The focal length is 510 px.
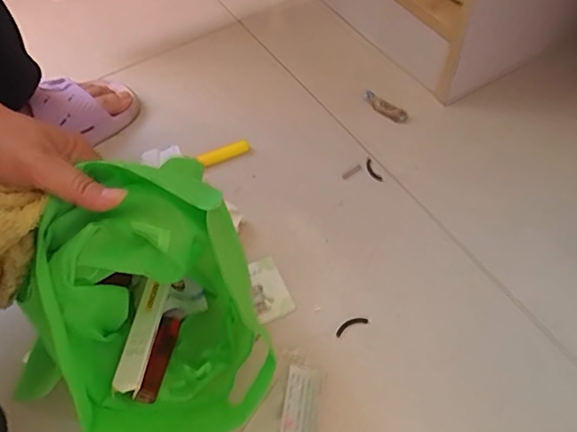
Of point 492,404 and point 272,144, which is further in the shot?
point 272,144

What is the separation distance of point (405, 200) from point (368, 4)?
274 mm

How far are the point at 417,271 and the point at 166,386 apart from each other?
0.796 ft

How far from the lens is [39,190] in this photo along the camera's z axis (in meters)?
0.31

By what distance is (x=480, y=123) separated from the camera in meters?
0.61

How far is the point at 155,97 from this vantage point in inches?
24.77

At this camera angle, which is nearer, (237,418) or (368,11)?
(237,418)

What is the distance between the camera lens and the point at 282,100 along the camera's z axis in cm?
62.3

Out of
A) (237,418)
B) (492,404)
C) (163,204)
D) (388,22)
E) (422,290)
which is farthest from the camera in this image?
(388,22)

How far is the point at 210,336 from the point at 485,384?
0.757 feet

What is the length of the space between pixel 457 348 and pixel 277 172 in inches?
9.92

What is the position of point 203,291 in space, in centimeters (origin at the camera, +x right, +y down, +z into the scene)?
(-7.6, 6.7, 46.1)

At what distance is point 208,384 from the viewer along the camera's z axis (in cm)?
41.0

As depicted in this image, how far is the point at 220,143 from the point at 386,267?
23.7cm

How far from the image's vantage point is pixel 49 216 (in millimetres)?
310

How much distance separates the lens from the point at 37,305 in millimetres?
311

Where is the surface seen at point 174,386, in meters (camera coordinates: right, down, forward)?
(-0.090, 0.135, 0.413)

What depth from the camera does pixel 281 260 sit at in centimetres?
49.5

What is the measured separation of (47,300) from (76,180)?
7.4cm

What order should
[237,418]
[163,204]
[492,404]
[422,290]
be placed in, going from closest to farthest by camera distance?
[163,204] < [237,418] < [492,404] < [422,290]

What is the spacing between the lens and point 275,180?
0.55 metres

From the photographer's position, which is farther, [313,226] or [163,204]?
[313,226]

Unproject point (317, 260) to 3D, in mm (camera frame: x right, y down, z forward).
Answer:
(28, 42, 495)
